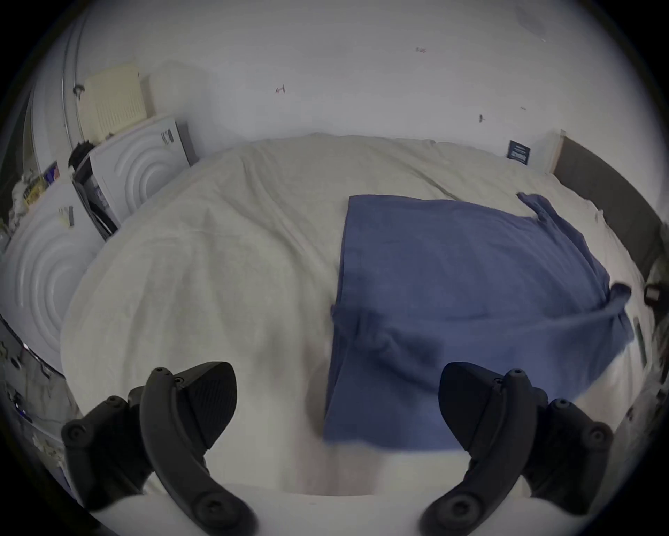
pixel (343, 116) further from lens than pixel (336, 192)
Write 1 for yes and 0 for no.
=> 1
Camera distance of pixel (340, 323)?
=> Roughly 18.5 cm
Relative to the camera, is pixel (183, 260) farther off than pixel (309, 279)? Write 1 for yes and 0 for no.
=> 1
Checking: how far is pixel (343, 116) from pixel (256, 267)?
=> Roughly 88.6 cm
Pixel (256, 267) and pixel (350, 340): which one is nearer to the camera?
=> Pixel (350, 340)
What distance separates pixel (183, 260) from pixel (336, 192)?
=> Roughly 29.1 cm
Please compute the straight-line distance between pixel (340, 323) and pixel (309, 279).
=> Roughly 6.5 cm
